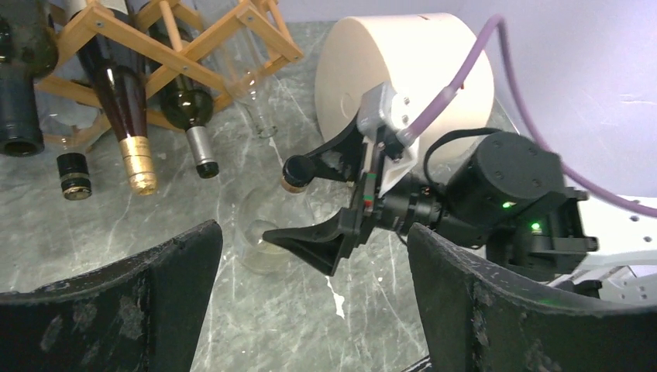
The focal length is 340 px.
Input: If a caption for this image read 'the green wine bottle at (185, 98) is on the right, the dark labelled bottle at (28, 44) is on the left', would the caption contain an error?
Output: No.
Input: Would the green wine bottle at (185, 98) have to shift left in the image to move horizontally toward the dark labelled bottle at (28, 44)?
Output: Yes.
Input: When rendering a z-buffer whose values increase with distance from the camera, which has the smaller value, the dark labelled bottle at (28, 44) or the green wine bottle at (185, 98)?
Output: The dark labelled bottle.
